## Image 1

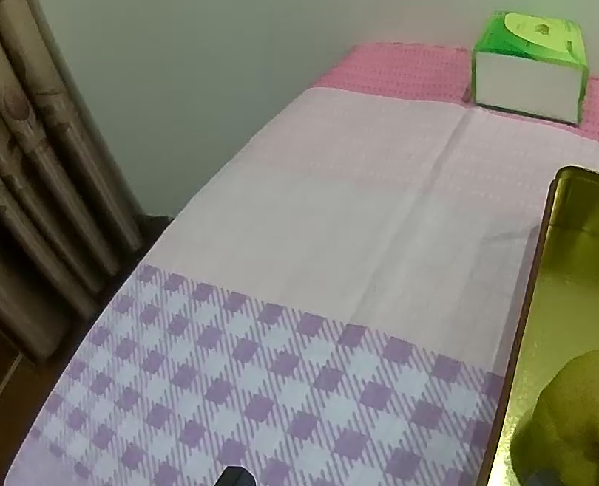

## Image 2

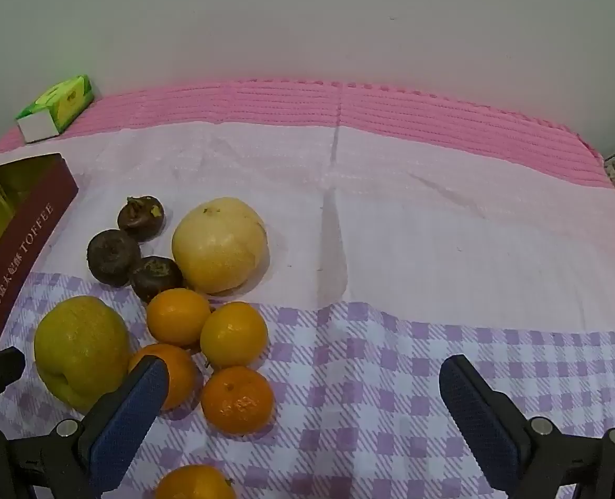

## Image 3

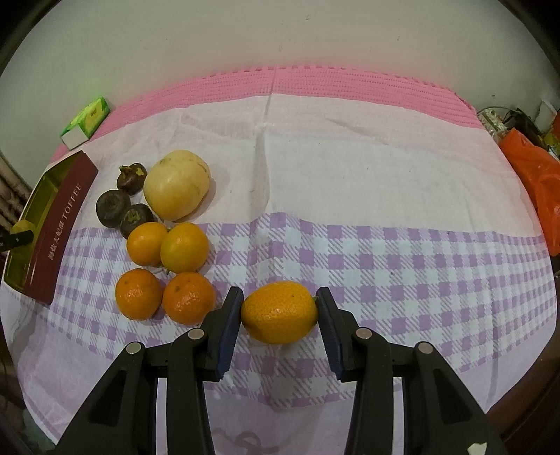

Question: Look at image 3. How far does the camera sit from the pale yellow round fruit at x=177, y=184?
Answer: 15.4 centimeters

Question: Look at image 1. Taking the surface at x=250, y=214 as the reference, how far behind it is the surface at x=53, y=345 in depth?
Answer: 61.6 centimeters

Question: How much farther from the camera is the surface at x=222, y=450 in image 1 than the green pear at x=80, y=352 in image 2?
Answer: 6.8 centimeters

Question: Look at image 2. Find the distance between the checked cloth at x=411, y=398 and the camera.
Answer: 16.7 centimeters

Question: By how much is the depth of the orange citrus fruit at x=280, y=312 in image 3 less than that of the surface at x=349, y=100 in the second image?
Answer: 31.0 centimeters

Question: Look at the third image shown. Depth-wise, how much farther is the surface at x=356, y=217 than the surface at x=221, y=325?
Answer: 9.3 centimeters

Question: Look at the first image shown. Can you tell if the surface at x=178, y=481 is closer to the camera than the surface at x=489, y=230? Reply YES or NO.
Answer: YES

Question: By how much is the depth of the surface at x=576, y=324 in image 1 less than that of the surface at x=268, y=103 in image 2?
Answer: 19.7 centimeters

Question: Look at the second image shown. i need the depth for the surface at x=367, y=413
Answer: 14.7 centimeters

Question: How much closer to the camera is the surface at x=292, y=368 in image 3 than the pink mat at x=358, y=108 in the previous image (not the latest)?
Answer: 28.2 centimeters

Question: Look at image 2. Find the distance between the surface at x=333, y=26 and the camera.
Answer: 38.0 centimeters

